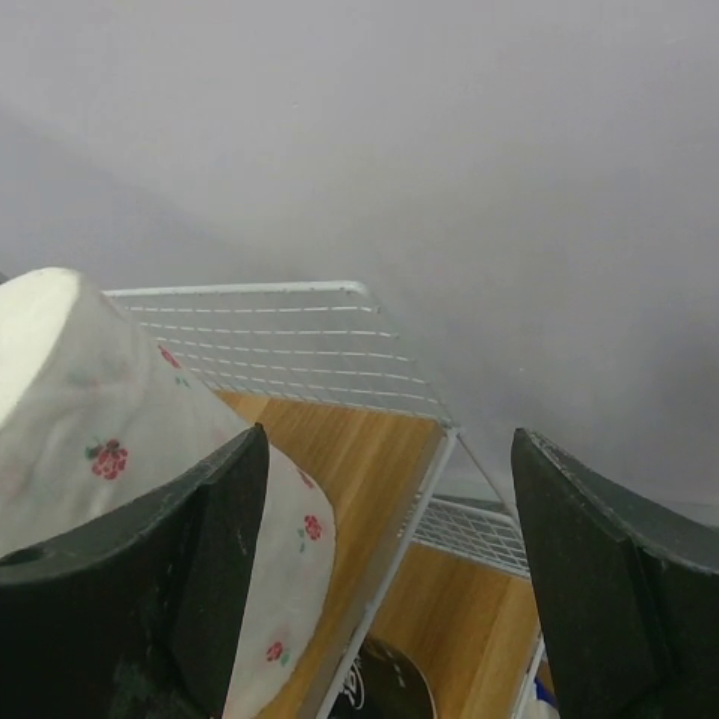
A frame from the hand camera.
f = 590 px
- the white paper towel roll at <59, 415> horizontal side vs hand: left
